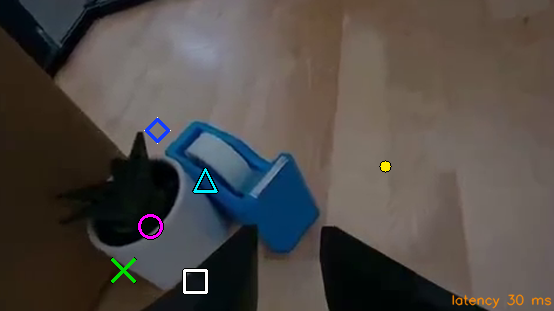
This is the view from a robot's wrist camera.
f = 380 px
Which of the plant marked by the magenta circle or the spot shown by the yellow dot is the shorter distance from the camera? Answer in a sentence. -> It looks like the plant marked by the magenta circle is nearer.
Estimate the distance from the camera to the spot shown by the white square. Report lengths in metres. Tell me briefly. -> 0.069 m, roughly.
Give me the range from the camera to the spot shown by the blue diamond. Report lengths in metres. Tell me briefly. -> Depth: 0.414 m.
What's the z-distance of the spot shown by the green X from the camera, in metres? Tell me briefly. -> Close to 0.304 m.
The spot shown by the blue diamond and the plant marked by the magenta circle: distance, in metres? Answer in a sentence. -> The distance is about 0.197 m.
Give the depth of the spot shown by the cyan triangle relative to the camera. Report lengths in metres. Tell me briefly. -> Depth: 0.268 m.
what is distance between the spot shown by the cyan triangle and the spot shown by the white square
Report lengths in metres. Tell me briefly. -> About 0.202 m apart.
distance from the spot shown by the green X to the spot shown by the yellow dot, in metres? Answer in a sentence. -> I get 0.227 m.
